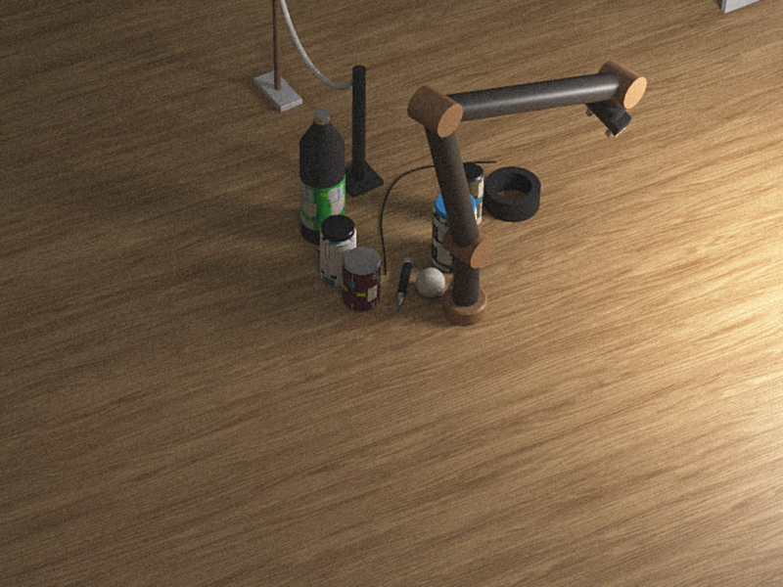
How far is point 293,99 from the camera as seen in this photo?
5172 millimetres

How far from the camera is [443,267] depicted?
15.866 feet

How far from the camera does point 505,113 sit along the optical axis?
4.385 m

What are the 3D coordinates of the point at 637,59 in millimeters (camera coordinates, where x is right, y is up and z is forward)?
(527, 502, 5300)

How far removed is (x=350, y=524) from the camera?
4.406 metres

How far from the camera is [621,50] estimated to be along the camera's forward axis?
532.0 centimetres

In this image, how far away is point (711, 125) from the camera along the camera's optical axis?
515.6cm

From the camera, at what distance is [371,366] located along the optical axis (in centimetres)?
467.2

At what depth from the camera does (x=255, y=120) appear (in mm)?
5146

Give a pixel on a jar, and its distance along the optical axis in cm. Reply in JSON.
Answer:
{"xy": [335, 247], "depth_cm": 473.2}

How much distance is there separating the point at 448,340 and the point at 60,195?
869 millimetres

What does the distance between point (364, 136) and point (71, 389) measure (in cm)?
79.4

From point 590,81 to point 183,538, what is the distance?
1.104 metres

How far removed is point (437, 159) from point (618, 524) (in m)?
0.727

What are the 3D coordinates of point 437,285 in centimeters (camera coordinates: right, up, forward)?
(9.0, 1.6, 476.4)

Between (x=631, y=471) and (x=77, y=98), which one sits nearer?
(x=631, y=471)

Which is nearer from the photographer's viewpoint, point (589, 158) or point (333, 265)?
point (333, 265)
